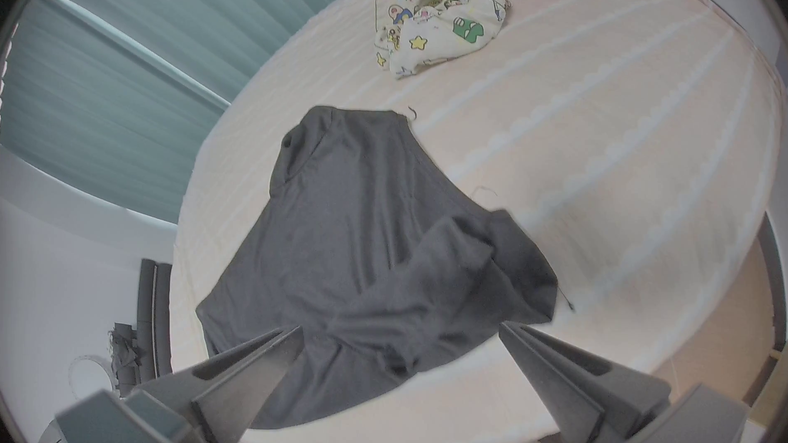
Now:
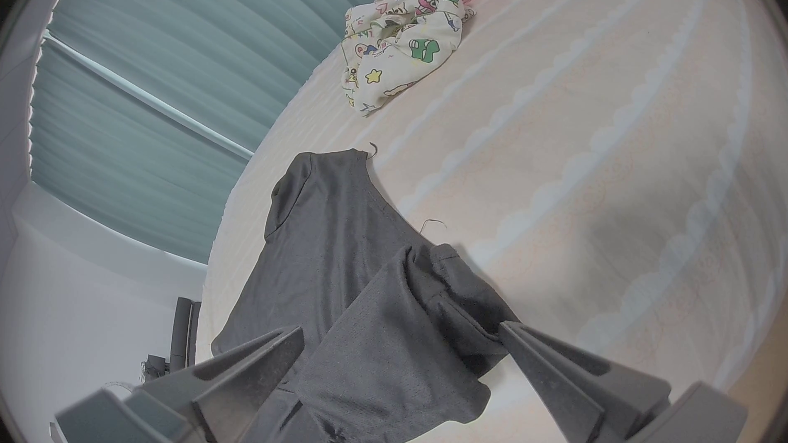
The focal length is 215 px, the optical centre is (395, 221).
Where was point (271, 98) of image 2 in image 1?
[256, 45]
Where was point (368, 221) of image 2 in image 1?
[415, 182]
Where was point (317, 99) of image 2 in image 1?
[322, 51]
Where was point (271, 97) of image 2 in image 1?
[256, 44]
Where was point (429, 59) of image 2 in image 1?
[472, 40]
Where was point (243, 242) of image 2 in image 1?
[230, 197]
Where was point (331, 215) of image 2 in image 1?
[367, 173]
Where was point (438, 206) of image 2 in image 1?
[487, 177]
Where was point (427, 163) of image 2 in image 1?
[474, 138]
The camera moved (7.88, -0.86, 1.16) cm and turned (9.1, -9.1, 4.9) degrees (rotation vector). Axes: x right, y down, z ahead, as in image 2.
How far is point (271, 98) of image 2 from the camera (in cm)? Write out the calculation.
Same point in image 1: (256, 45)
Lens distortion: too large to triangulate
Estimated depth ≈ 123.6 cm
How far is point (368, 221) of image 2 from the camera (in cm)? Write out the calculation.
Same point in image 1: (415, 182)
Lens distortion: small
With the camera's turn undone = (415, 182) rotated by (-9.1, 9.1, -4.9) degrees = (448, 213)
Parallax in x = 448 − 368 = 80 px
Pixels from centre = 448 − 395 = 53 px
Depth = (focal length × move right − pixels from centre × move ahead) ÷ parallax = (215 × 7.88 − 53 × 1.16) ÷ 80 = (1694.2 − 61.48) ÷ 80 = 1632.72 ÷ 80 = 20.4 cm
